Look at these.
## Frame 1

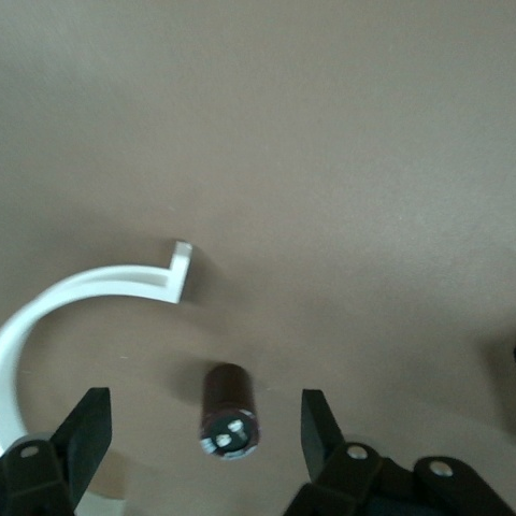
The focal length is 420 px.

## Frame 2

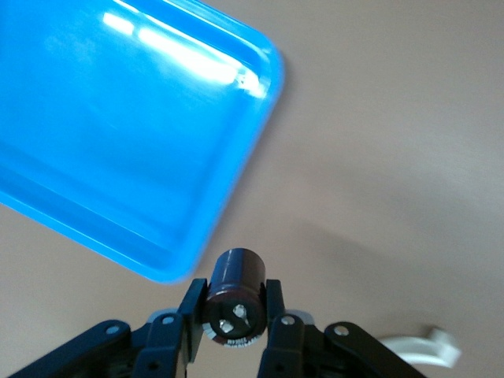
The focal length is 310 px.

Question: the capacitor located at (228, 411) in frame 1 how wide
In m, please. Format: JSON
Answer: {"answer_m": 0.028}

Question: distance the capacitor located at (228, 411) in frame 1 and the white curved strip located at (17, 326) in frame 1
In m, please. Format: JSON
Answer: {"answer_m": 0.115}

